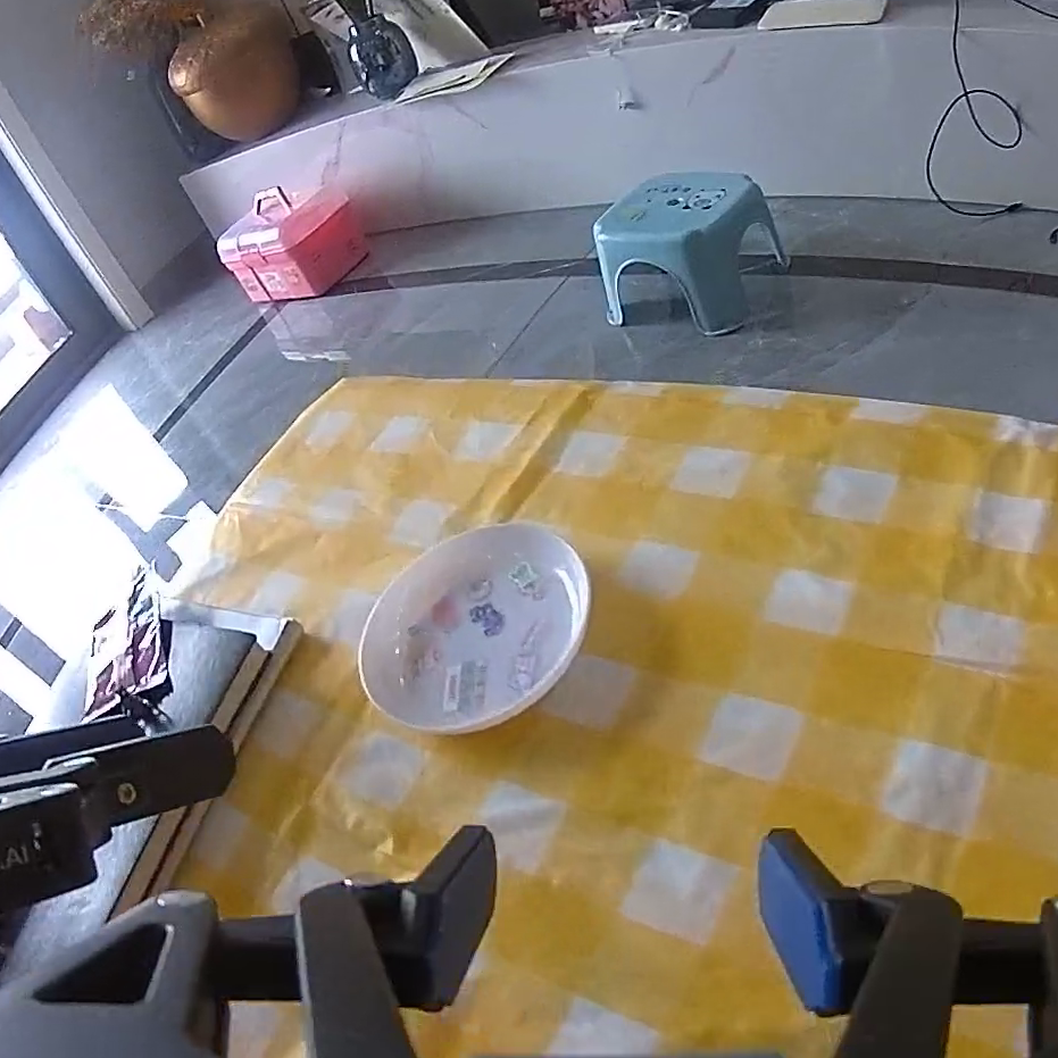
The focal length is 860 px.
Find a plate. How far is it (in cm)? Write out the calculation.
Pixel: (485, 619)
Endpoints: (389, 716), (564, 541)
Apparent span = sqrt((564 - 389)^2 + (716 - 541)^2) = 247 px
Physical span: about 9.7 cm
Distance from the camera = focal length * physical span / apparent span = 860 * 9.7 / 247 = 33.8 cm
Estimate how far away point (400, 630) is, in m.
0.344
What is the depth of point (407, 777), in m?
0.308
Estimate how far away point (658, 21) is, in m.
1.180
